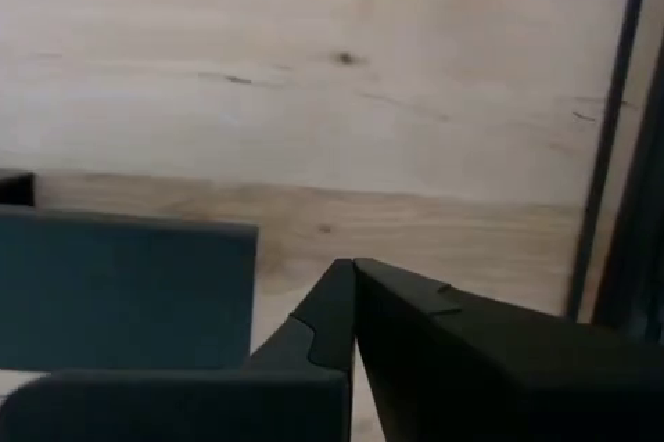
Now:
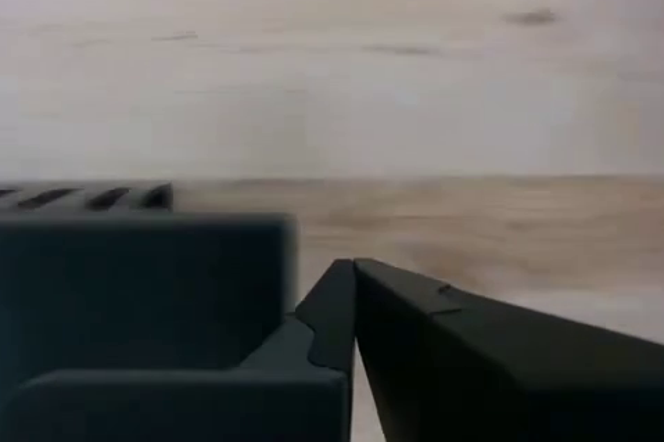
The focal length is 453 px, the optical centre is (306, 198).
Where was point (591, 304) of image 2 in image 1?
hidden
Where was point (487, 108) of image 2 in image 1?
[300, 131]
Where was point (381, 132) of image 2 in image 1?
[210, 144]
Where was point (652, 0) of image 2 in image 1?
[448, 50]
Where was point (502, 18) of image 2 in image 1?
[316, 56]
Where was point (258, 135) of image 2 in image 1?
[108, 138]
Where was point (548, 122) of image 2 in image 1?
[353, 147]
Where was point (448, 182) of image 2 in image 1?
[266, 189]
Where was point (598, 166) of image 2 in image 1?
[395, 187]
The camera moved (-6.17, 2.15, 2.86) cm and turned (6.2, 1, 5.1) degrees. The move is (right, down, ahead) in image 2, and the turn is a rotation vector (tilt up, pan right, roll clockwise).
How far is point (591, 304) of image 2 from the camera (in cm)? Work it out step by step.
In image 1: hidden, so can't triangulate
Depth ≈ 14.9 cm
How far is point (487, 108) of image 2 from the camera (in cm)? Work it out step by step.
In image 1: (300, 131)
Lens distortion: small
Without the rotation = (300, 131) rotated by (-6.2, -1, -5.1) degrees = (288, 182)
Shift in x = 288 - 487 = -199 px
Pixels from centre = 288 - 306 = -18 px
Depth = (focal length · move right - pixels from centre · move ahead) / shift = (453 · (-6.17) - (-18) · 2.86) / (-199) = (-2795.01 - (-51.48)) / (-199) = -2743.53 / (-199) = 13.8 cm
